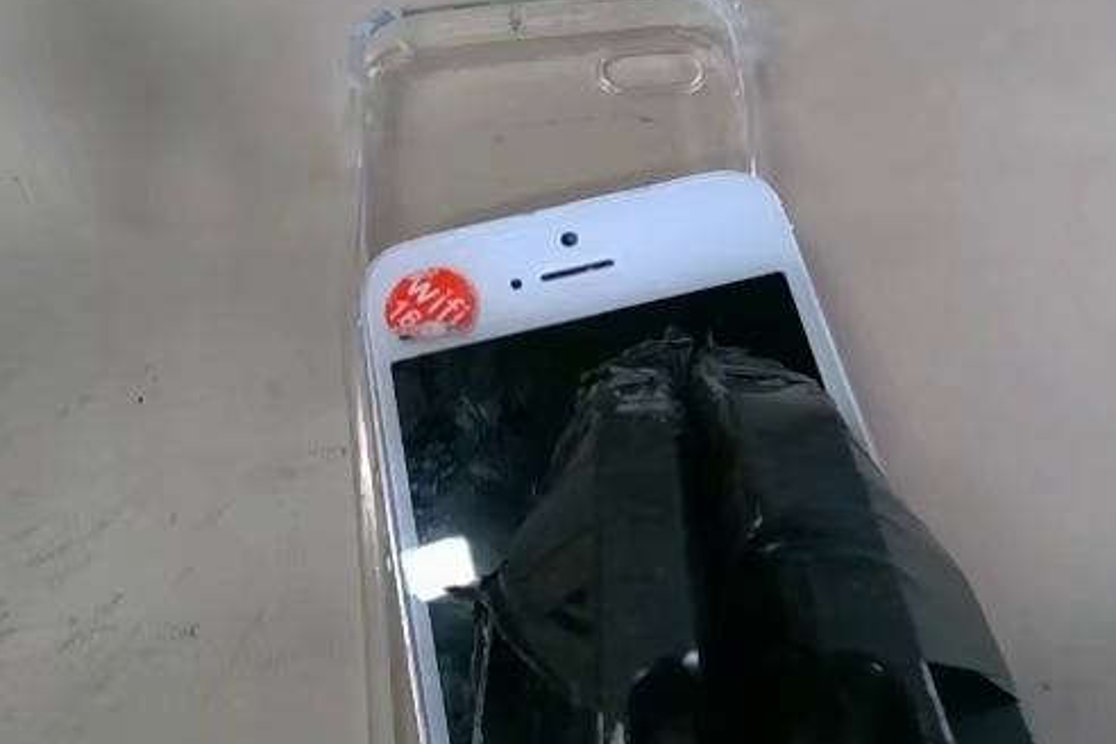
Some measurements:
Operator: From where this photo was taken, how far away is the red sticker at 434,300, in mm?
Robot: 113mm
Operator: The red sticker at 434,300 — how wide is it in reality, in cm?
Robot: 1.1cm
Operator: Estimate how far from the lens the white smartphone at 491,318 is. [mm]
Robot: 112mm
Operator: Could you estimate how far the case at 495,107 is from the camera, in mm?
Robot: 128mm
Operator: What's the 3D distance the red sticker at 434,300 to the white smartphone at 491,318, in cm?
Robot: 0.8cm
